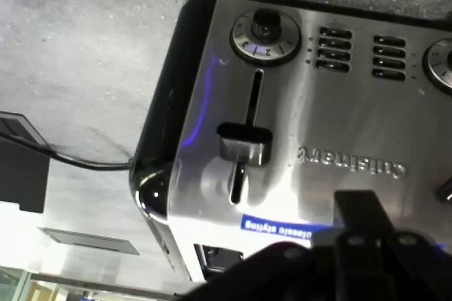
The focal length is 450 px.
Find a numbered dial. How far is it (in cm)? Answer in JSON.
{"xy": [265, 32], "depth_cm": 31.1}
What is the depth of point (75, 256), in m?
1.301
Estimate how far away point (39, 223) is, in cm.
105.7
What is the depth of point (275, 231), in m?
0.270
